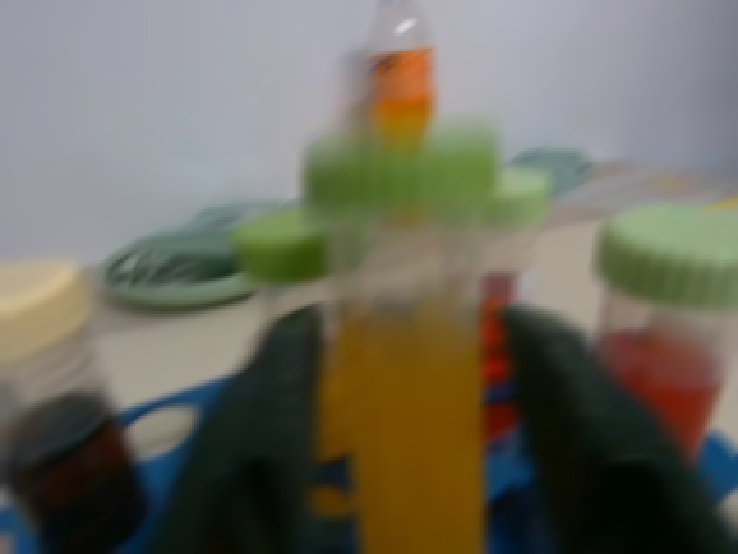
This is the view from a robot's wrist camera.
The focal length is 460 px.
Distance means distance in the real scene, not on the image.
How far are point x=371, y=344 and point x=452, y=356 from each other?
1.7 centimeters.
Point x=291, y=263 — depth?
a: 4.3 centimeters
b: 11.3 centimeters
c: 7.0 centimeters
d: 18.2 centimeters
b
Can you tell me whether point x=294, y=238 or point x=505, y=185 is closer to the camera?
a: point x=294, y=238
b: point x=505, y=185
a
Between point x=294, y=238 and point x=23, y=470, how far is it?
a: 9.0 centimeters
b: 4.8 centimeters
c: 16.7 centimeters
a
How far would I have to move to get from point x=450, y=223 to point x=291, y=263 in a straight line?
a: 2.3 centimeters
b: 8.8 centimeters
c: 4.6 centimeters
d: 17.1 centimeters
c
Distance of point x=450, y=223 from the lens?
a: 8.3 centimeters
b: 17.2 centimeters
a
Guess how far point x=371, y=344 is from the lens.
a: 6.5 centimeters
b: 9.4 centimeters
b
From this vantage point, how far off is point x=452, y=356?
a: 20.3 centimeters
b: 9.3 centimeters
b
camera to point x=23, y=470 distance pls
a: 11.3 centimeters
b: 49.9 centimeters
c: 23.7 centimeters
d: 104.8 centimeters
a
